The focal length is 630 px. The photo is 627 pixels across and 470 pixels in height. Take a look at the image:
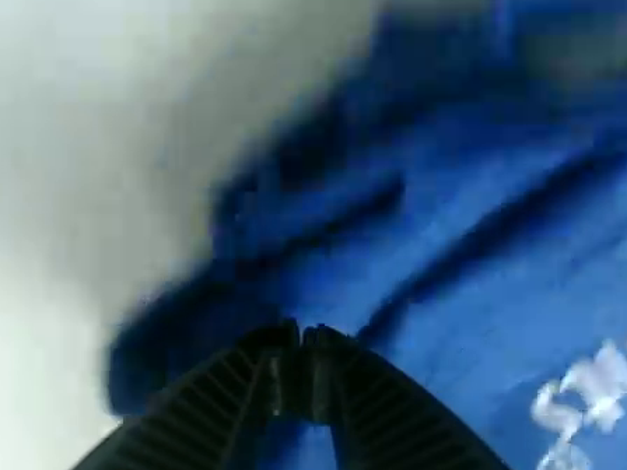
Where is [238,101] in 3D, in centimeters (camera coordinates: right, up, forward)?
(-1.6, 2.9, 13.7)

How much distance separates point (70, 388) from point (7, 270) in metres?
0.034

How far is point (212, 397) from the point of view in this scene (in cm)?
10.8

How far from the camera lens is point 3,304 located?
156 mm

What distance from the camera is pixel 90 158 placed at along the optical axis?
14.2 centimetres

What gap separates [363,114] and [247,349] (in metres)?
0.055

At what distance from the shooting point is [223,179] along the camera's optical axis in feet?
0.471

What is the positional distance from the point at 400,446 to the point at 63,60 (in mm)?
103

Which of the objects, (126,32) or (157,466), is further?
(126,32)

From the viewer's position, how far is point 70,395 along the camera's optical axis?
16.4 centimetres

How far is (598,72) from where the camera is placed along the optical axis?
135 millimetres

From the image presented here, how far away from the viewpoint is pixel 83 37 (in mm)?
133

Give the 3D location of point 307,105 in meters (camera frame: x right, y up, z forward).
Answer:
(-0.001, 0.028, 0.137)

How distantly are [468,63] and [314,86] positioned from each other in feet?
0.109

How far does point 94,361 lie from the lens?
0.525 ft

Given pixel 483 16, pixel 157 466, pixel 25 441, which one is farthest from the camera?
pixel 25 441

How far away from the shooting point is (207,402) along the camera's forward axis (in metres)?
0.107

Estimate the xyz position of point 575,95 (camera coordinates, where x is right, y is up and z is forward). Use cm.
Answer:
(5.7, 3.0, 13.6)

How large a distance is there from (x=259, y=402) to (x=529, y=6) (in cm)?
9.6

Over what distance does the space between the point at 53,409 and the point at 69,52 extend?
0.295 ft

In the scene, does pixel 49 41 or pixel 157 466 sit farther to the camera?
pixel 49 41

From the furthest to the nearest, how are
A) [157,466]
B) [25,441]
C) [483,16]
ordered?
[25,441]
[483,16]
[157,466]
